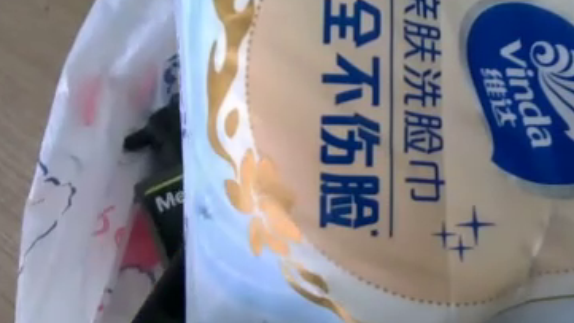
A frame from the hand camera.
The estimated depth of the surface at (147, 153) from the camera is 268 millimeters.
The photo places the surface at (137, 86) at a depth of 263 millimeters.
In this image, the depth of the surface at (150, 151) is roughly 268 millimeters.
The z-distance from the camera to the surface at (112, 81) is 256 millimeters.
